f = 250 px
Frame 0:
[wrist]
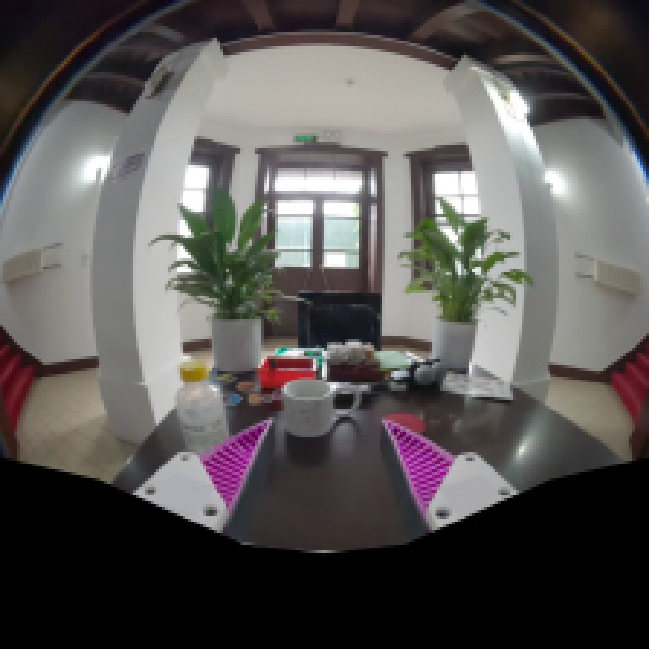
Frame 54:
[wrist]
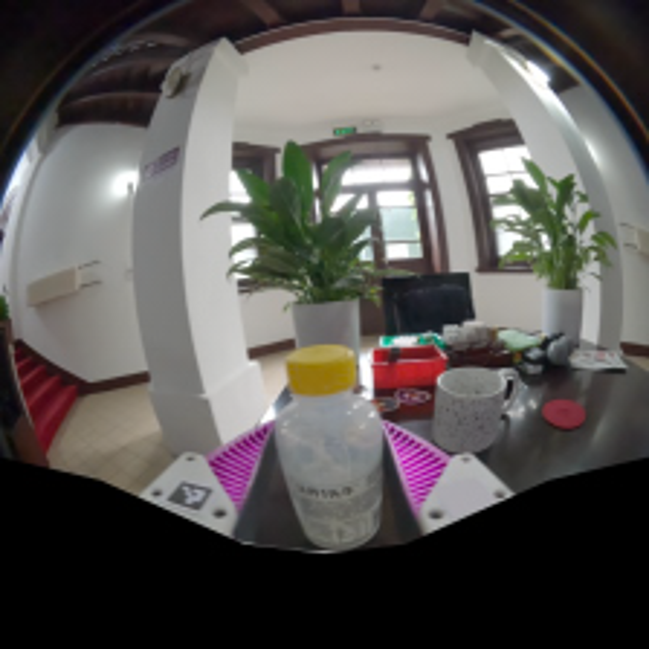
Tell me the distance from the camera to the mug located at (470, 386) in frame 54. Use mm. Approx. 294 mm
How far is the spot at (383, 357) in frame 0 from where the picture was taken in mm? Approx. 733 mm
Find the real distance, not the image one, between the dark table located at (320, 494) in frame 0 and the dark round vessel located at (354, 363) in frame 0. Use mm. Approx. 451 mm
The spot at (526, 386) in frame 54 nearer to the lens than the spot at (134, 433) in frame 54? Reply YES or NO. YES
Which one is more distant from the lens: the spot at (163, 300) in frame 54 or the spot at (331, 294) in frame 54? The spot at (163, 300) in frame 54
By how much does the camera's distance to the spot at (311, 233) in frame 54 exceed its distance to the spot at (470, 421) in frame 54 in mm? Approx. 254 mm
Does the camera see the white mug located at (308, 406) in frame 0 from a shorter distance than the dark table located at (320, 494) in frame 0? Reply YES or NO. NO
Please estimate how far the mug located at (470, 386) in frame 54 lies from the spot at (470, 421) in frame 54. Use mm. Approx. 83 mm
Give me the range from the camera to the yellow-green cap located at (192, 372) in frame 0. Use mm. Approx. 274 mm
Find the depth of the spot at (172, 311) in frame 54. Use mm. Approx. 1053 mm
